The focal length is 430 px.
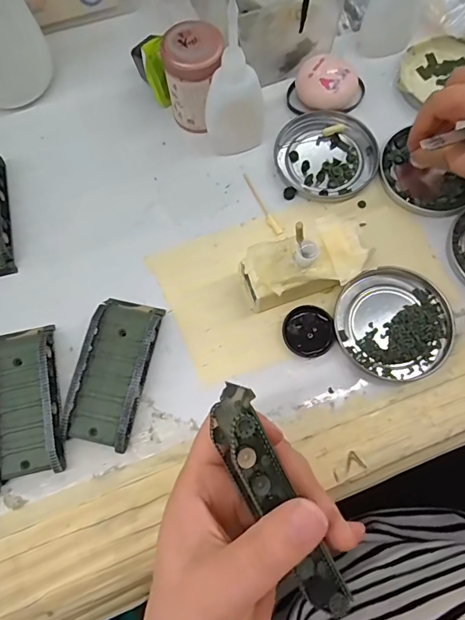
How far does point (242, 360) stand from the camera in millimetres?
297

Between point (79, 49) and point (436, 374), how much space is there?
15.98 inches

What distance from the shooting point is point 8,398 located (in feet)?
0.92

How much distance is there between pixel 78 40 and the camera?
39.0cm

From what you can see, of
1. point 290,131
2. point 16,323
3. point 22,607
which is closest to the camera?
point 22,607

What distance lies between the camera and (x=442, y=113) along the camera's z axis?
0.941ft

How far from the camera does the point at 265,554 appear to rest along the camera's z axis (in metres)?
0.16

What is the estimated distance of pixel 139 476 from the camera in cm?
27.4

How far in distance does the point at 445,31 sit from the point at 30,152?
1.185 ft

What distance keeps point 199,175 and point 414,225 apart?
171 millimetres

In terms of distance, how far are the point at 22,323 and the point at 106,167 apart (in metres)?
0.14

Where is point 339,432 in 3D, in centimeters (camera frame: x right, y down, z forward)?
(7.0, 8.0, 27.9)

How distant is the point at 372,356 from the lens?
293 mm

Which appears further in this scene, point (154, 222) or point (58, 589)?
point (154, 222)

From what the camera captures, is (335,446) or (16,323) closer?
(335,446)

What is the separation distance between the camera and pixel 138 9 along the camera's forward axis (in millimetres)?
395

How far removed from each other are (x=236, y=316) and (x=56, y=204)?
0.551ft

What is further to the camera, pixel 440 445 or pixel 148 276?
pixel 148 276

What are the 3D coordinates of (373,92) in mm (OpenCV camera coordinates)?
(120, -185, 365)

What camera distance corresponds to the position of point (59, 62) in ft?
1.26

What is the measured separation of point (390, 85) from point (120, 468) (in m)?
0.37

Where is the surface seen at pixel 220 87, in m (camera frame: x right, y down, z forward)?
(-0.008, -0.150, 0.290)

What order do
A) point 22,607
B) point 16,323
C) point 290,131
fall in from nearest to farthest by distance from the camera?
point 22,607 < point 16,323 < point 290,131
